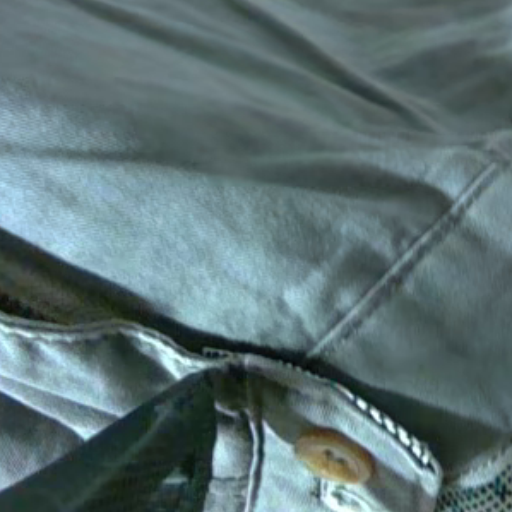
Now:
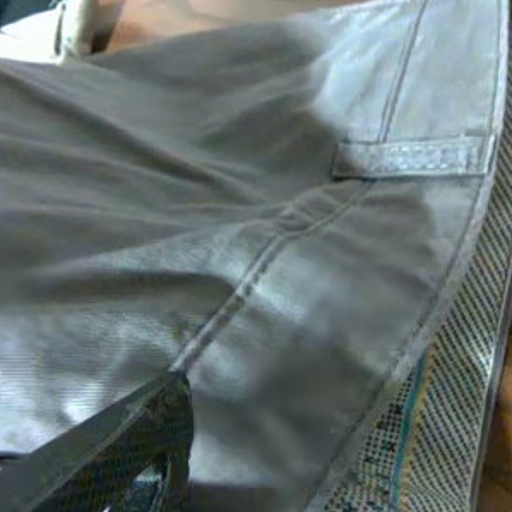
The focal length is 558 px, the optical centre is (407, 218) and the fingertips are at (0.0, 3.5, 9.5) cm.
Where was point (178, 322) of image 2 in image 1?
[397, 228]
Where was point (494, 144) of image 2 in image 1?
out of view
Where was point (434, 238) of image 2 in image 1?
out of view
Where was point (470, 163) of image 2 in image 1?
out of view
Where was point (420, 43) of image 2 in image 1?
out of view
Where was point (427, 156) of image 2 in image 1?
out of view
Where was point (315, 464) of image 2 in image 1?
out of view
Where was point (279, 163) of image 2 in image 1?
[462, 103]
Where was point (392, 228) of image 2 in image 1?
out of view
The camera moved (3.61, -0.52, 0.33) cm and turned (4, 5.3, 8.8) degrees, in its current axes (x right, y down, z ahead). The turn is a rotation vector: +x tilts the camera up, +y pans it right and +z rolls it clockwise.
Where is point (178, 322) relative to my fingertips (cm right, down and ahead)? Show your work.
Match in image 1: (397, 228)
Lens distortion: small
With the camera's turn undone = (397, 228) rotated by (-4, -5.3, -8.8) degrees = (350, 273)
Shift in x = 350 − 178 = 172 px
Pixels from centre = 350 − 407 = -57 px
Depth = (focal length × move right − pixels from centre × move ahead) ÷ shift = (558 × 3.61 − (-57) × 0.33) ÷ 172 = (2014.38 − (-18.81)) ÷ 172 = 2033.19 ÷ 172 = 11.8 cm
Right of the camera = (x − centre x) × depth ÷ focal length = (178 − 407) × 11.8 ÷ 558 = -4.8 cm
Down from the camera = (y − centre y) × depth ÷ focal length = (322 − 218) × 11.8 ÷ 558 = 2.2 cm
Offset = (right, down, depth) − fingertips = (-4.8, 2.2, 11.8) − (0.0, 3.5, 9.5) = (-4.8, -1.3, 2.3) cm
Between the fingers? no
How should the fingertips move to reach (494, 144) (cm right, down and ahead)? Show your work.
Match in image 1: out of view, so can't triangulate
Depth by eye ≈ 13.7 cm
Right of the camera = (x − centre x) × depth ÷ focal length = (494 − 407) × 13.7 ÷ 558 = 2.1 cm
Down from the camera = (y − centre y) × depth ÷ focal length = (144 − 218) × 13.7 ÷ 558 = -1.8 cm
Offset = (right, down, depth) − fingertips = (2.1, -1.8, 13.7) − (0.0, 3.5, 9.5) = (2.1, -5.3, 4.2) cm
Between the fingers? no
